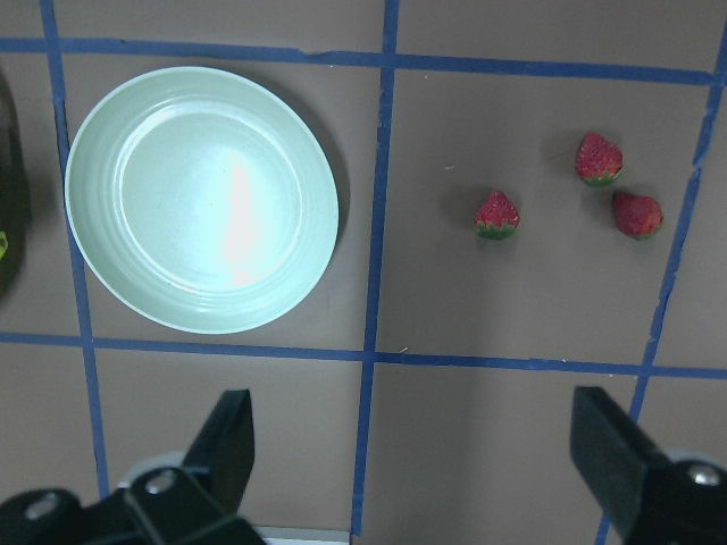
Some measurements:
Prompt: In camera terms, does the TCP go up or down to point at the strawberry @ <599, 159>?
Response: up

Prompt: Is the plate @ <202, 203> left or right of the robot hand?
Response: left

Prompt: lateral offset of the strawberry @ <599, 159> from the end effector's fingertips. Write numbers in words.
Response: right by fourteen centimetres

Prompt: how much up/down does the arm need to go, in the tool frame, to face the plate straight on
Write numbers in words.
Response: up by four centimetres

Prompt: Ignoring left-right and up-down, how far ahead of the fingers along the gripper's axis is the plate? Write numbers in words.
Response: twenty-six centimetres

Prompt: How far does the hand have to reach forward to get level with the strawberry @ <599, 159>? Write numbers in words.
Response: twenty-four centimetres

